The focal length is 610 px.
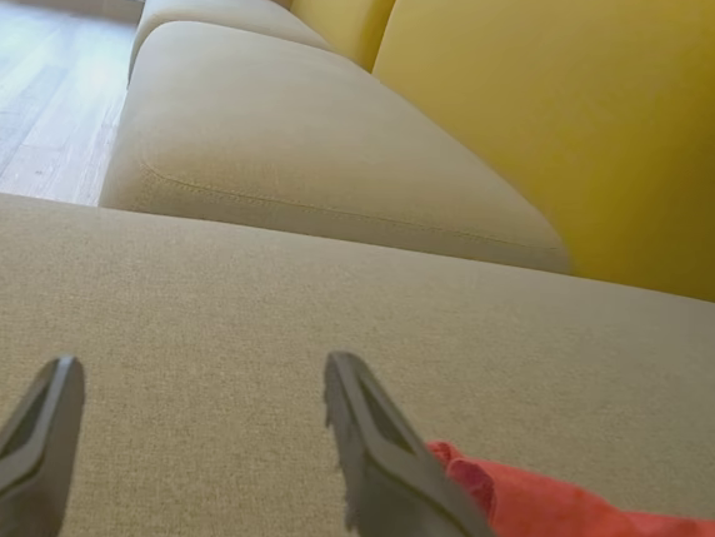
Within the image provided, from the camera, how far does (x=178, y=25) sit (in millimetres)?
1452

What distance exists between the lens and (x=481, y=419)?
1.078 ft

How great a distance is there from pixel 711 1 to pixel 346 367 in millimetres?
864

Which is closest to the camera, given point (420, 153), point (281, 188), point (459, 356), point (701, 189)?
point (459, 356)

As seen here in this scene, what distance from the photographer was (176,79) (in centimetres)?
96.0

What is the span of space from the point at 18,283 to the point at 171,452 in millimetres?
148

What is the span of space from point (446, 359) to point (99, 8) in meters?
3.709

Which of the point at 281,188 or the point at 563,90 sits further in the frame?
the point at 563,90

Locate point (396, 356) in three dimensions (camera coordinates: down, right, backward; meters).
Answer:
(0.050, 0.021, -0.357)

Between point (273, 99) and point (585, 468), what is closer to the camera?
point (585, 468)

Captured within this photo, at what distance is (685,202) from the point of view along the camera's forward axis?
0.782 meters

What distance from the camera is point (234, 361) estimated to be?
1.002 ft

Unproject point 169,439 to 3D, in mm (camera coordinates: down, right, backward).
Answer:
(72, -78, -245)

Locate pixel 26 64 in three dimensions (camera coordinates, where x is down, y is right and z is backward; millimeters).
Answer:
(-769, -1200, -2101)

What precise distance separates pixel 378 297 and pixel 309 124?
1.657 ft

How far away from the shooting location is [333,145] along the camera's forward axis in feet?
2.651

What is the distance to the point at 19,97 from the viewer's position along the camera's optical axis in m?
1.750

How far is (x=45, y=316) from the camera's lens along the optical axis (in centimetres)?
29.1

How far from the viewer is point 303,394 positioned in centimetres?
29.9

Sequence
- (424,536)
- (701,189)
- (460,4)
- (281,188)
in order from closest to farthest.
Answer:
(424,536) < (281,188) < (701,189) < (460,4)

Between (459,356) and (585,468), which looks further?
(459,356)

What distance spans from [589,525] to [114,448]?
180mm

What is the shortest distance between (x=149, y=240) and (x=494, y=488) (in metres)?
0.281
